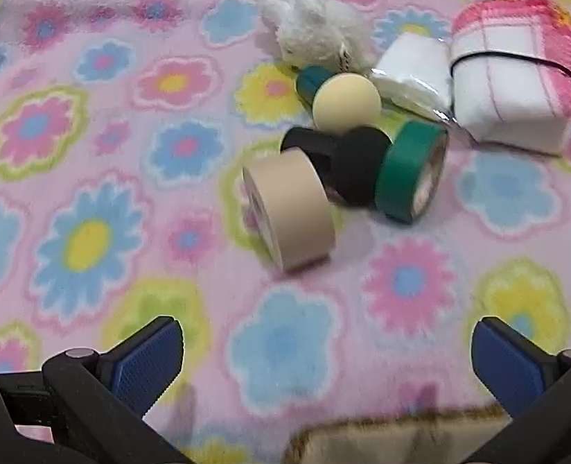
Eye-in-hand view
<question>Depth estimate for the surface at column 294, row 71, please. [millimeters] A rough figure will do. Tell me briefly.</question>
<answer>328 mm.</answer>
<question>What depth would a depth sensor at the camera report for the surface at column 100, row 34? [millimeters] A rough figure will do. Tell me briefly.</question>
<answer>It's roughly 362 mm from the lens.</answer>
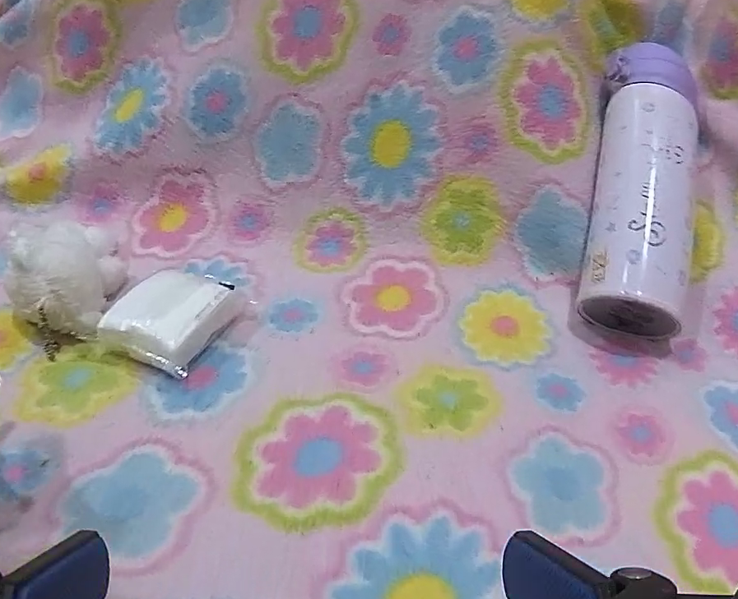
<question>Depth estimate for the surface at column 648, row 457, please. [millimeters] A rough figure will do. Tell me briefly.</question>
<answer>259 mm.</answer>
<question>What depth would a depth sensor at the camera report for the surface at column 25, row 455? [millimeters] A rough figure will do. Tell me briefly.</question>
<answer>It's roughly 234 mm from the lens.</answer>
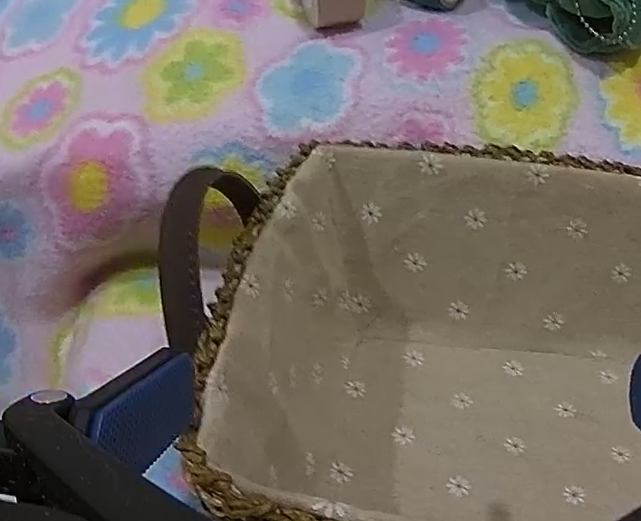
<question>Depth estimate for the surface at column 205, row 476, please. [millimeters] A rough figure will do. Tell me briefly.</question>
<answer>169 mm.</answer>
<question>What depth would a depth sensor at the camera report for the surface at column 636, row 149? [millimeters] A rough figure will do. Tell me briefly.</question>
<answer>It's roughly 285 mm from the lens.</answer>
